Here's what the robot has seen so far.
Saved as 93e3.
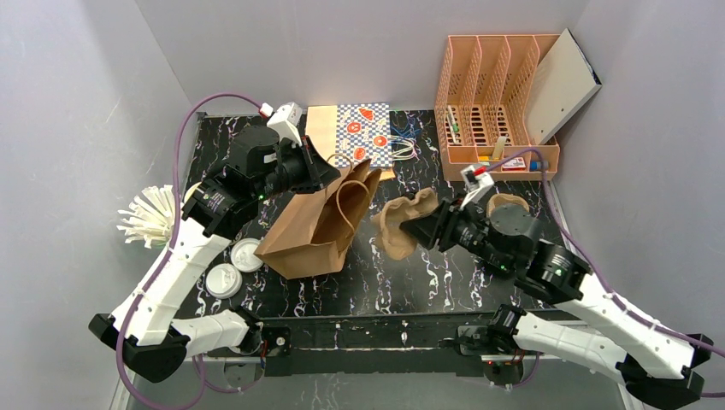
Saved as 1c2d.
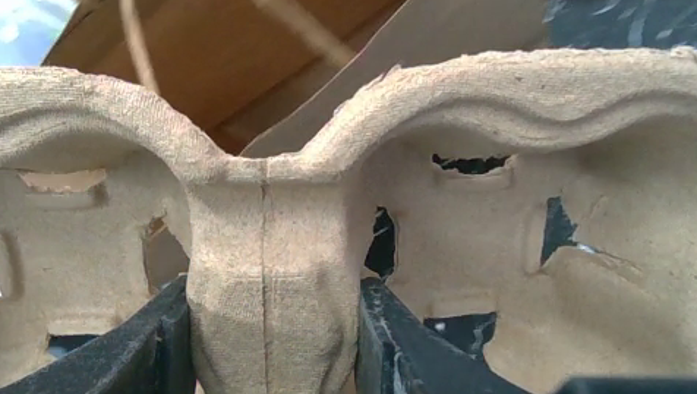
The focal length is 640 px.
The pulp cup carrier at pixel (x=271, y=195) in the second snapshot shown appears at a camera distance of 0.115 m.
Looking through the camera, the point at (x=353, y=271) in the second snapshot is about 0.125 m away.
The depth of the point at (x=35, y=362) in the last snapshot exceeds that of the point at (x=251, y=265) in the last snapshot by 0.041 m.
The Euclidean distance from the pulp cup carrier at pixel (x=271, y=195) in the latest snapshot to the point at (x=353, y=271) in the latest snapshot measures 0.023 m.
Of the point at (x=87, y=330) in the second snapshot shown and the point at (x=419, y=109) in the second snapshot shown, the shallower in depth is the point at (x=419, y=109) in the second snapshot shown.
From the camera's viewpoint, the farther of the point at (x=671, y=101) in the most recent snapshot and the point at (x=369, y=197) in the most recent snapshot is the point at (x=369, y=197) in the most recent snapshot.
